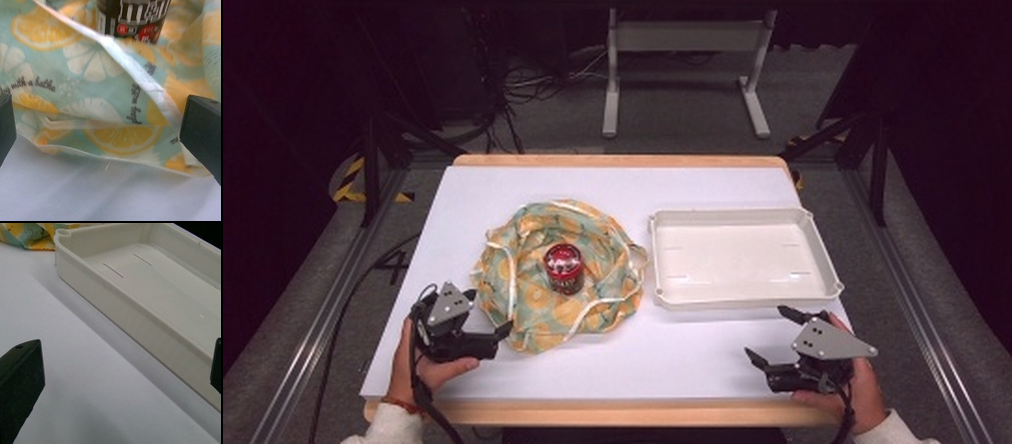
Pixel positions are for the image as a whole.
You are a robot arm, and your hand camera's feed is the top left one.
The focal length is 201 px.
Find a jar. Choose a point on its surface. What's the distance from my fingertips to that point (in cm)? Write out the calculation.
Where the fingertips would meet: pixel (102, 114), depth ≈ 11.2 cm
Jar: pixel (134, 18), depth ≈ 16.0 cm
Forward = object depth - fingertip depth = 16.0 - 11.2 = 4.8 cm
Right of the fingertips ≈ 3.0 cm
Down from the fingertips ≈ -7.6 cm
Straight-line distance = sqrt(forward^2 + right^2 + down^2) = sqrt(4.8^2 + 3.0^2 + (-7.6)^2) = 9.5 cm
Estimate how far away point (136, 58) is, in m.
0.103
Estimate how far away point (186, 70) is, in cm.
17.1
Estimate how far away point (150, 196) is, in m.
0.128
